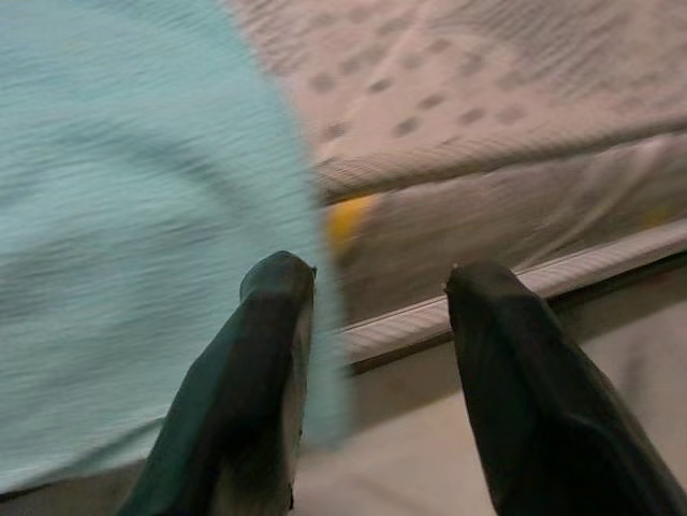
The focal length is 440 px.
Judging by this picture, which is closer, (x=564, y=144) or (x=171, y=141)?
(x=171, y=141)

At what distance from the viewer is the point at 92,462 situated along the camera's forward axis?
0.119 m

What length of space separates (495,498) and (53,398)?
99 mm

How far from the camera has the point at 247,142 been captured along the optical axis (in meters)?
0.123

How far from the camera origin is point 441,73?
0.557 feet

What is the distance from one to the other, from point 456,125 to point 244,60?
0.252 ft

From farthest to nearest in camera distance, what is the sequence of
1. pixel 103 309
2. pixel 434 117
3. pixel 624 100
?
pixel 624 100, pixel 434 117, pixel 103 309

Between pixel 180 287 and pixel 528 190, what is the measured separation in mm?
124

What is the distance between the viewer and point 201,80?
4.96 inches

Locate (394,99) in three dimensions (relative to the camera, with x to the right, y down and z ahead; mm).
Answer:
(19, -56, 156)

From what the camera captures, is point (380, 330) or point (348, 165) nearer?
point (348, 165)

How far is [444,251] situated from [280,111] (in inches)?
2.83

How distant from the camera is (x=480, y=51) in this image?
0.597 ft

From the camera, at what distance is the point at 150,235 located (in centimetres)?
10.4

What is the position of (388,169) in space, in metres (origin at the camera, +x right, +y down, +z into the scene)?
(0.015, -0.028, 0.142)

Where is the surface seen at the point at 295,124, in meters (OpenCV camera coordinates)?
(-0.014, -0.041, 0.136)

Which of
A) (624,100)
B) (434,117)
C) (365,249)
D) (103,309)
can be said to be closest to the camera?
(103,309)

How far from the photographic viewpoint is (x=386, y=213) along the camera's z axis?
0.136m

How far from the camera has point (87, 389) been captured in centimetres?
10.7

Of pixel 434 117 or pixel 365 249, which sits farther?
pixel 434 117

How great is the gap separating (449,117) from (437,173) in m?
0.027

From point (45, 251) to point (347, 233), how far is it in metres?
0.074

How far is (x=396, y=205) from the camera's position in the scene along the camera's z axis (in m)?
0.138
